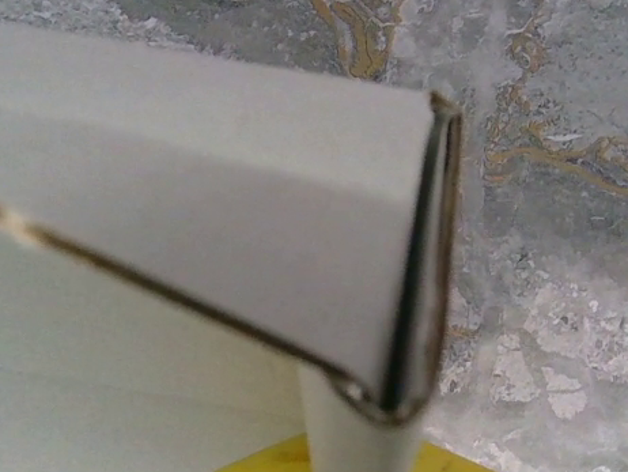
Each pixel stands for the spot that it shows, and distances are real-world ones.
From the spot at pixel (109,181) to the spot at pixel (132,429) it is 2.4 inches.
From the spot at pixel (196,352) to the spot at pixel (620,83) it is 5.8 inches.
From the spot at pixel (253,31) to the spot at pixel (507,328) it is 4.4 inches.
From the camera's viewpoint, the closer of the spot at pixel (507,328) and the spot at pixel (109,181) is the spot at pixel (109,181).
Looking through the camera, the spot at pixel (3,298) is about 5.2 inches away.
